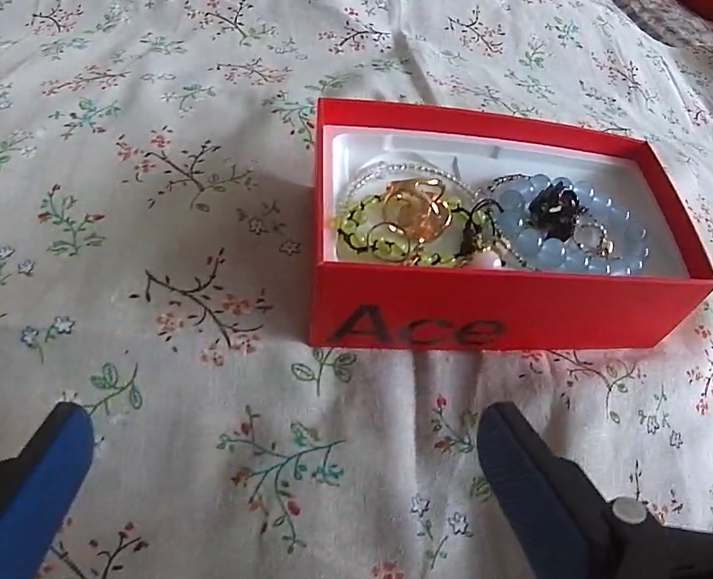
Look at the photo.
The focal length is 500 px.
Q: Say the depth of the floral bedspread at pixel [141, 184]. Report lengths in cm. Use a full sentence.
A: The floral bedspread at pixel [141, 184] appears at a camera distance of 23.0 centimetres.
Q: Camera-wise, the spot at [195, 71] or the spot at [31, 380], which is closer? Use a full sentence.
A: Measured from the camera, the closer of the spot at [195, 71] and the spot at [31, 380] is the spot at [31, 380].
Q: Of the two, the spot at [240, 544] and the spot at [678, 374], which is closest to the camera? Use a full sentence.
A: Depth-wise, of the spot at [240, 544] and the spot at [678, 374], the nearer is the spot at [240, 544].
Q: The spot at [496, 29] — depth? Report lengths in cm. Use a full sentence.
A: The camera depth at the spot at [496, 29] is 39.7 centimetres.
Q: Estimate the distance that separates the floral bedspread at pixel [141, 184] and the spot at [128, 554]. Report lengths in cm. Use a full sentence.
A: A string stretched from the floral bedspread at pixel [141, 184] to the spot at [128, 554] would measure 17.4 centimetres.
